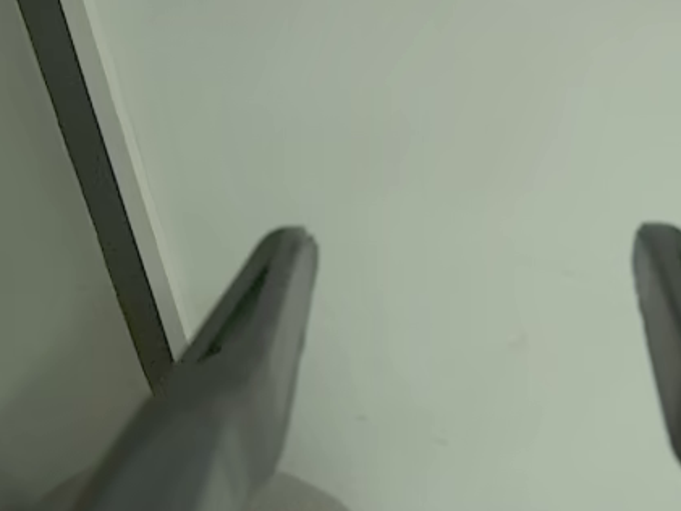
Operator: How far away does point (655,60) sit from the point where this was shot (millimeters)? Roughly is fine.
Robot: About 614 millimetres from the camera.
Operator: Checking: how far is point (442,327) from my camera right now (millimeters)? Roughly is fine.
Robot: I'd say 847 millimetres.
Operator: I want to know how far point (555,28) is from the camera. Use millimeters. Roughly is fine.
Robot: Its depth is about 621 millimetres.
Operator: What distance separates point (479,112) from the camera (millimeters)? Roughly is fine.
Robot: That's 684 millimetres.
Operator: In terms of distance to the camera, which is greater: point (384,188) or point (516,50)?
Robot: Point (384,188) is the farther one.
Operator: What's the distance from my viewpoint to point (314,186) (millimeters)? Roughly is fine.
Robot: I'd estimate 778 millimetres.
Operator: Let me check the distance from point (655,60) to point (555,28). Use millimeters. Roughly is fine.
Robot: Around 88 millimetres, point to point.
